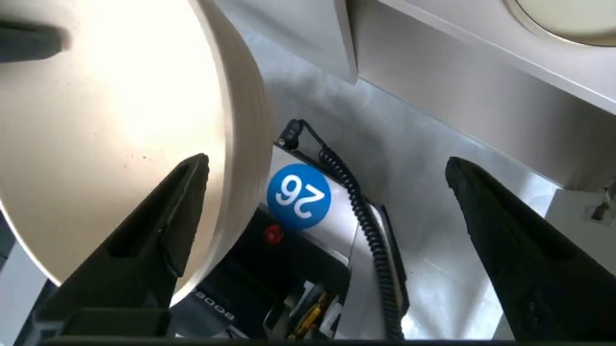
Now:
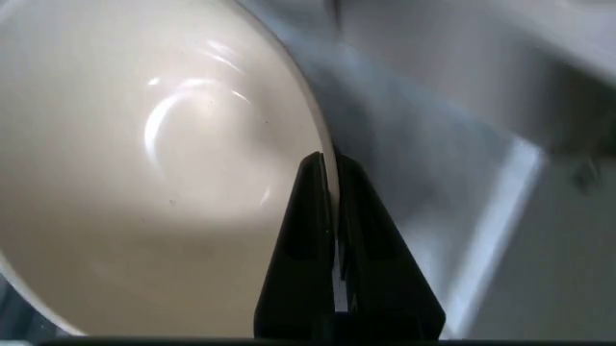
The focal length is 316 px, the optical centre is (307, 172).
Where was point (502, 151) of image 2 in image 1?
[519, 183]
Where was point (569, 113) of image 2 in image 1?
[585, 149]
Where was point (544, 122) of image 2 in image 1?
[560, 157]
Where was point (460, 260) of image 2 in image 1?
[478, 293]
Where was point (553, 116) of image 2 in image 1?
[569, 151]
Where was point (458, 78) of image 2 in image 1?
[474, 113]
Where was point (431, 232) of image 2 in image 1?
[448, 262]
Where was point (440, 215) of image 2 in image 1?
[457, 246]
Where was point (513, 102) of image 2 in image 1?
[529, 137]
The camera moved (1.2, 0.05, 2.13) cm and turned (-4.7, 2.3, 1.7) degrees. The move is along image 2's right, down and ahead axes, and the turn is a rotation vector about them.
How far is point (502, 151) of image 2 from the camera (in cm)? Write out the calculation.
Same point in image 1: (519, 183)
Lens distortion: small
Without the rotation = (519, 183) rotated by (4.7, -2.3, -1.7) degrees = (501, 151)
Parallax in x = 501 − 502 = -1 px, too small to triangulate
Estimated depth ≈ 60.1 cm
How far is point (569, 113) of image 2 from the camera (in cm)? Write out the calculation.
Same point in image 1: (585, 149)
Lens distortion: small
Without the rotation = (585, 149) rotated by (4.7, -2.3, -1.7) degrees = (565, 116)
Parallax in x = 565 − 569 = -4 px, too small to triangulate
Estimated depth ≈ 41.4 cm
